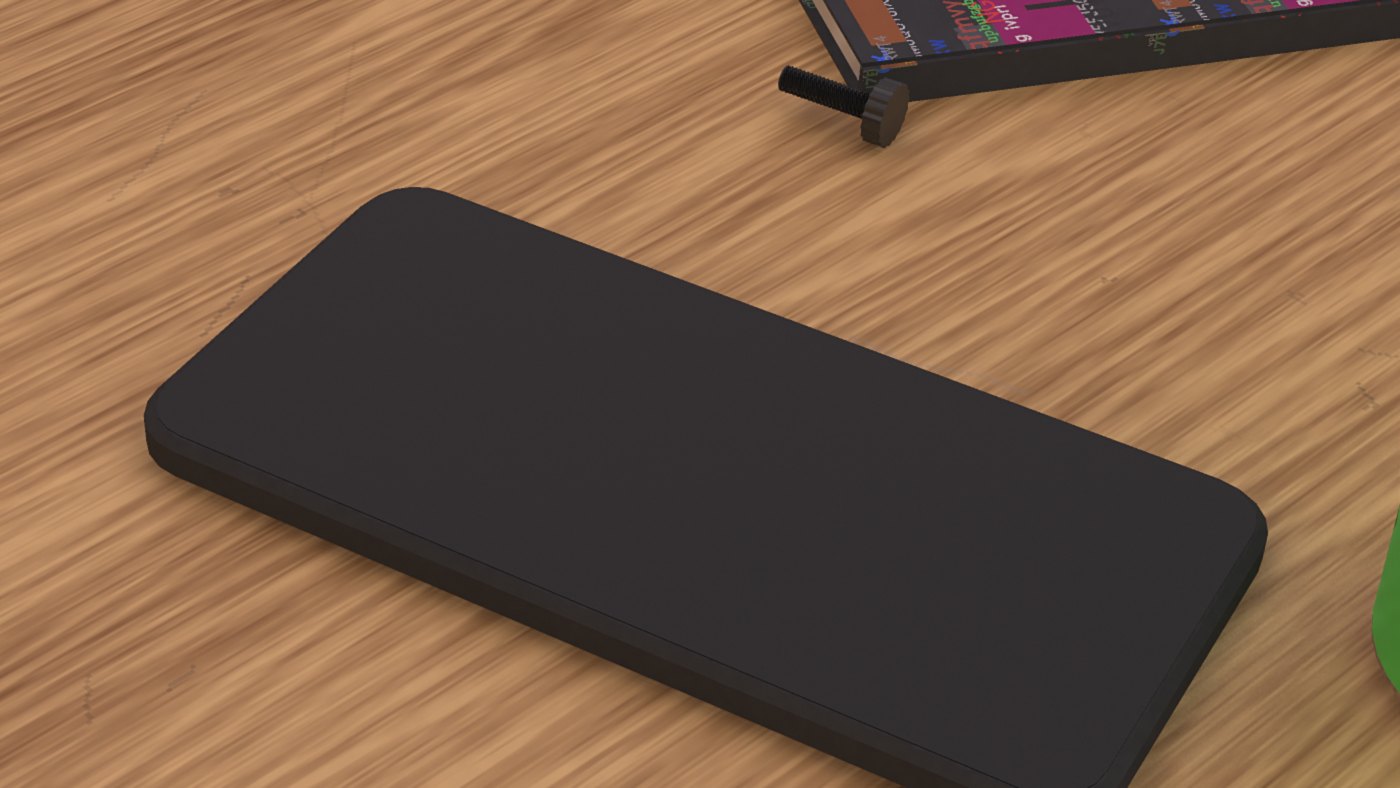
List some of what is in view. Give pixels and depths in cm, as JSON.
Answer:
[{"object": "bolt", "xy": [868, 107], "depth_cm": 52.7}]

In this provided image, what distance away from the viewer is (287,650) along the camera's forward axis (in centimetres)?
43.2

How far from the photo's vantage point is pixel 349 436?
45.6cm

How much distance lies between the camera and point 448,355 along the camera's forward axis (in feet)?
1.55

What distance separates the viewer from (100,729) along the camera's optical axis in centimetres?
41.8

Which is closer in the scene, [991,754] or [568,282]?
[991,754]

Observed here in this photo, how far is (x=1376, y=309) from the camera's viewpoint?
504 millimetres

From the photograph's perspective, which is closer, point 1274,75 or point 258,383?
point 258,383

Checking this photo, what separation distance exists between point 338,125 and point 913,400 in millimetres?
127

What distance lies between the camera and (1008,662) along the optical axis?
0.42 m

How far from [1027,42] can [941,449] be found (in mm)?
115

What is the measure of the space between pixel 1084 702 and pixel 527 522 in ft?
0.28

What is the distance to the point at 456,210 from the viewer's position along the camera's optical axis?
1.643 ft

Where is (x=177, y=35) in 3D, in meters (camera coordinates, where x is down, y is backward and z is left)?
(-0.066, -0.553, 0.096)

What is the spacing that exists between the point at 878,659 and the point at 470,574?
6.1 centimetres

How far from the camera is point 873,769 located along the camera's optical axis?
16.35 inches

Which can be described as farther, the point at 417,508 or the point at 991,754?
the point at 417,508

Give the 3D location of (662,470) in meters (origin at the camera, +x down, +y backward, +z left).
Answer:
(0.012, -0.453, 0.006)
